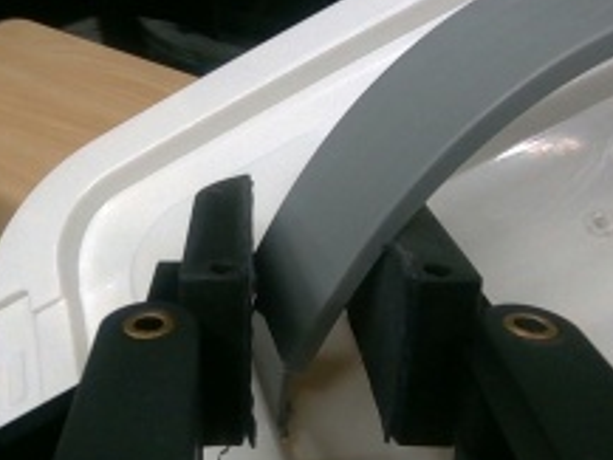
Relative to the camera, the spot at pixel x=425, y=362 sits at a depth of 0.078 m.
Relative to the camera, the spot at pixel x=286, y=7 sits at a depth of 1.535 m.
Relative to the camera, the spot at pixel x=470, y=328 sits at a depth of 0.077 m.
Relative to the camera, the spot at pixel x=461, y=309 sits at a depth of 0.076 m.
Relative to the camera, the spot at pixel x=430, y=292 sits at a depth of 0.074 m.
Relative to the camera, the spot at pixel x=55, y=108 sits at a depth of 0.514 m.
